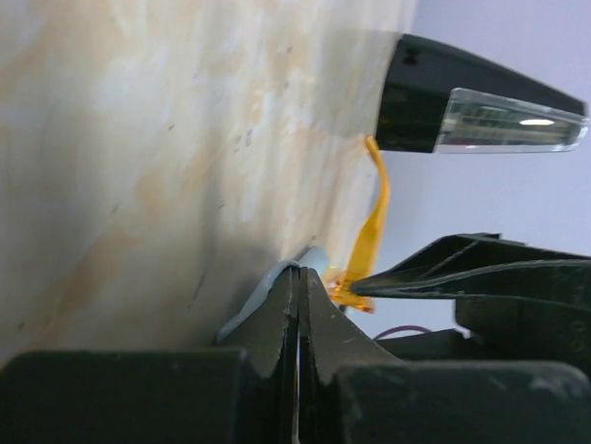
- depth reading for the surface at column 119, row 400: 0.03 m
- distance from the surface at column 37, row 375 to the surface at column 427, row 106: 0.43 m
- lens-to-surface at column 184, row 179 distance: 0.08 m
- more remote of the surface at column 166, row 33 and the surface at column 523, row 166: the surface at column 523, row 166
- the surface at column 37, row 375 observed depth: 0.03 m
